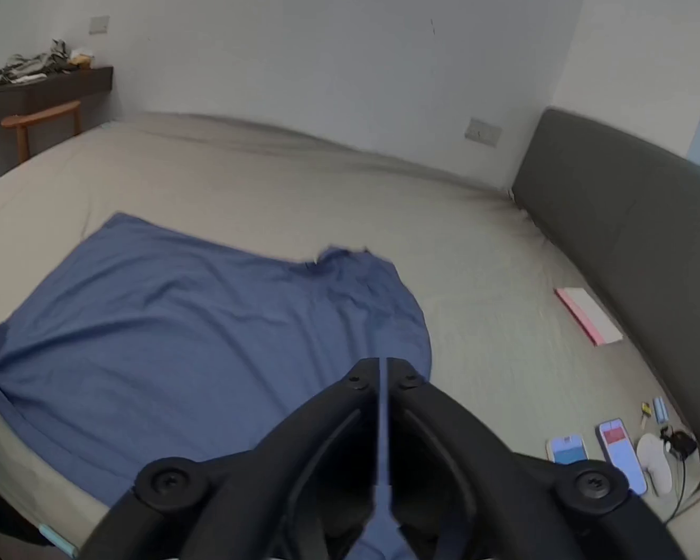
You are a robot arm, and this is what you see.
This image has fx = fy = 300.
Q1. From where this photo was taken, how far away is the spot at pixel (197, 28), in cm?
A1. About 94.3 centimeters.

Q2. Say whether the spot at pixel (235, 72) is located less than 70 centimeters from the camera that shot this.
A2. No.

Q3. Distance from the spot at pixel (467, 432) to the spot at pixel (235, 72), in cm?
A3. About 151.6 centimeters.

Q4. What's the range from the camera to the spot at pixel (600, 416), in cm?
A4. About 39.7 centimeters.

Q5. Taking depth into account, what's the distance between the spot at pixel (197, 28) and the spot at pixel (398, 126), in cm?
A5. About 109.3 centimeters.

